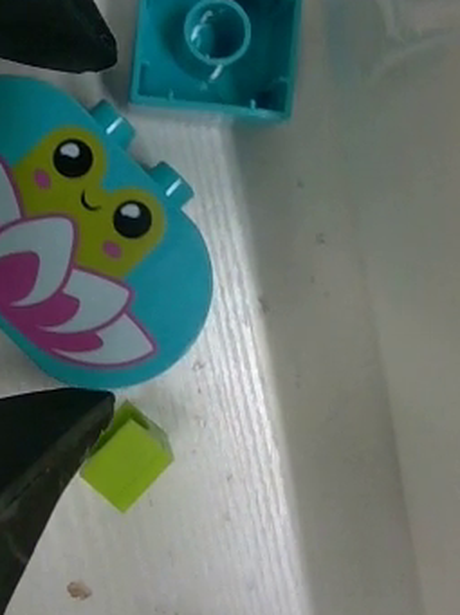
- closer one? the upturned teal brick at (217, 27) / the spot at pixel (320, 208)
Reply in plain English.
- Going with the upturned teal brick at (217, 27).
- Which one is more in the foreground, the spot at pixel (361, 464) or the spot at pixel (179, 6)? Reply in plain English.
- It looks like the spot at pixel (179, 6) is nearer.
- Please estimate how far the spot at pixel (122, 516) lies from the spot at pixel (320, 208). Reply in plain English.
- My estimate is 8.4cm.
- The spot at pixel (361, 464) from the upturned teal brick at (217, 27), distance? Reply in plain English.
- I get 10.4cm.
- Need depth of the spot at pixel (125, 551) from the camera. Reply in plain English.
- Depth: 16.4cm.
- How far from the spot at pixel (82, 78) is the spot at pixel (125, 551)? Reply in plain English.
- About 10.7cm.
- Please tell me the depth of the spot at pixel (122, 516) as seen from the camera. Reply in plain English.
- It's roughly 16.3cm from the lens.
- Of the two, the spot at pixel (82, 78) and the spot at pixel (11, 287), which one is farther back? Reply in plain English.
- The spot at pixel (82, 78) is farther.
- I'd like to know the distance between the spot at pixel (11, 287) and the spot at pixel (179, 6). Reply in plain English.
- About 6.3cm apart.
